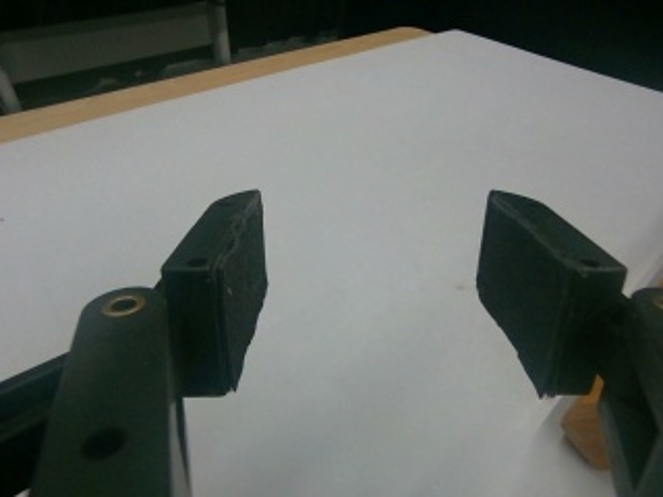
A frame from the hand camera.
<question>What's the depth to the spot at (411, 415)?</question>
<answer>About 7.1 inches.</answer>
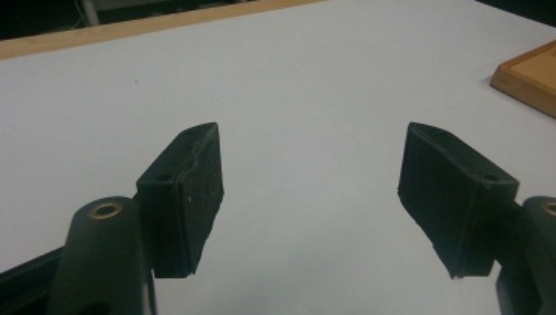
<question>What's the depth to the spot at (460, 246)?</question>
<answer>About 3.0 inches.</answer>
